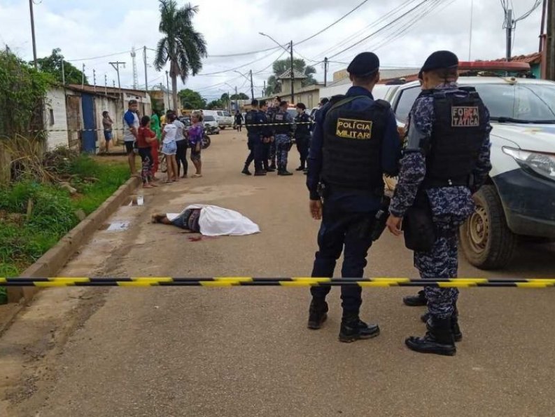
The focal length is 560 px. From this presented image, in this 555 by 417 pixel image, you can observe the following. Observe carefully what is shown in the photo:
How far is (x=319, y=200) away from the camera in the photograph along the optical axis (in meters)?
4.06

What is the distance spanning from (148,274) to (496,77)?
182 inches

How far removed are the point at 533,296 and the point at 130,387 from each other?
3.38 meters

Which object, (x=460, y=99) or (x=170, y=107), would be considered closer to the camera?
(x=460, y=99)

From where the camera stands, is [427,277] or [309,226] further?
[309,226]

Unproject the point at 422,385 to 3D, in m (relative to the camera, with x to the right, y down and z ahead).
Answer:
(0.86, 1.05, 3.30)

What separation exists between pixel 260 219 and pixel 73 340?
4558 millimetres

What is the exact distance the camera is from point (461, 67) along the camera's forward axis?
7.47 meters

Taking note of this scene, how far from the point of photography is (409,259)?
19.8ft

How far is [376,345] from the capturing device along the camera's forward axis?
3.87 meters

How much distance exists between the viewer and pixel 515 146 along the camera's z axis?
16.0 feet

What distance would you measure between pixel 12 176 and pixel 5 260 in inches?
169

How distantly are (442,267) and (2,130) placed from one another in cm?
860

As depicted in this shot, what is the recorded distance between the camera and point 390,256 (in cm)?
615

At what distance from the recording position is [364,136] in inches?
143

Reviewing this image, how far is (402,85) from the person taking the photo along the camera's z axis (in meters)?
7.36

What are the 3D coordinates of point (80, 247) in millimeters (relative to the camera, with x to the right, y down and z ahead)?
(-2489, 496, 7059)

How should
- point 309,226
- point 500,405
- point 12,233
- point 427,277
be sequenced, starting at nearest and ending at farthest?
point 500,405
point 427,277
point 12,233
point 309,226

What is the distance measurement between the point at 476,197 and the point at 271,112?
30.0 ft

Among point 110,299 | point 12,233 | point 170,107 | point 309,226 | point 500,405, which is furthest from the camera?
point 170,107

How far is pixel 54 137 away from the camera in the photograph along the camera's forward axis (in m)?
15.9

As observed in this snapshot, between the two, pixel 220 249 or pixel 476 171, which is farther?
pixel 220 249

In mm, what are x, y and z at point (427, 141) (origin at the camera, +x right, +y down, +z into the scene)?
(928, -414, 3436)
